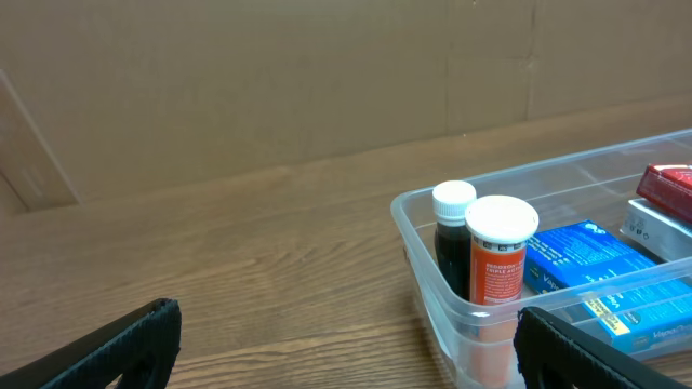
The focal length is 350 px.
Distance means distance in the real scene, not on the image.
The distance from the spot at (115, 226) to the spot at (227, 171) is 7.4in.
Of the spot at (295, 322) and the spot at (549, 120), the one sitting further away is the spot at (549, 120).
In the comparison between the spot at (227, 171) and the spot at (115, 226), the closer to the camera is the spot at (115, 226).
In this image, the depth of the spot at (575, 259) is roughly 10.8in.
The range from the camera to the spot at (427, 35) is 21.7in.
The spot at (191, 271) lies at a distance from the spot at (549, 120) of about 24.1in.
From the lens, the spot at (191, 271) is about 15.4in away.
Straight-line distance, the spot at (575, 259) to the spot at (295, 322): 9.3in.
